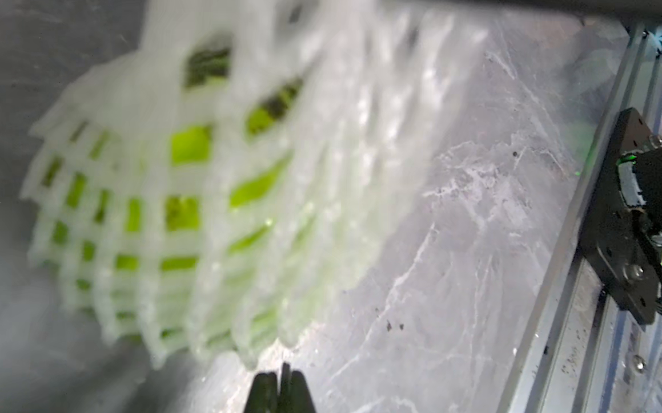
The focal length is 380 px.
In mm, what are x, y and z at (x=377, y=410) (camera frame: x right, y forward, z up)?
(17, 160, -74)

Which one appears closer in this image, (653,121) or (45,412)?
(45,412)

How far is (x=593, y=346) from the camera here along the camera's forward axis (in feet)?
0.86

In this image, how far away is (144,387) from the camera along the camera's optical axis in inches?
4.45

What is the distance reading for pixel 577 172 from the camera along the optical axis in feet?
1.05

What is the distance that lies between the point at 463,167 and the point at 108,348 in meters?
0.20

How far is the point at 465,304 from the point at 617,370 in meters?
0.14

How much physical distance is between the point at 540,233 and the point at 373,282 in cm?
14.8

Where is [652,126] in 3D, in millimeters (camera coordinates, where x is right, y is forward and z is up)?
(338, 446, 83)

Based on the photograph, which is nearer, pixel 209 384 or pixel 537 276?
pixel 209 384

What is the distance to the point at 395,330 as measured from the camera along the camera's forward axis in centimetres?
17.5

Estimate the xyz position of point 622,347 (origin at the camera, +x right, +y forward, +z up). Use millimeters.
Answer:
(186, 280, -84)

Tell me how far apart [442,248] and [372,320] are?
60 mm

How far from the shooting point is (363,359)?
0.16m

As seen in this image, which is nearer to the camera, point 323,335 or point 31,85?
point 31,85

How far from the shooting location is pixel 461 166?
0.23 m

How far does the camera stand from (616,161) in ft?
1.10

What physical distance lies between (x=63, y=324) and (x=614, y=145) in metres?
0.41

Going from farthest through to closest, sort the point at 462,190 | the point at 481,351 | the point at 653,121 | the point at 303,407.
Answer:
the point at 653,121
the point at 462,190
the point at 481,351
the point at 303,407

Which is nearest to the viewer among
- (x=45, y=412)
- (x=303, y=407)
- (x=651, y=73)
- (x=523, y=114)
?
(x=303, y=407)

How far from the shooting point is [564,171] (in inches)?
12.13

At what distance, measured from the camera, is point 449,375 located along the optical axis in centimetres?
18.8

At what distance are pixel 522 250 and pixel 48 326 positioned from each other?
9.53 inches
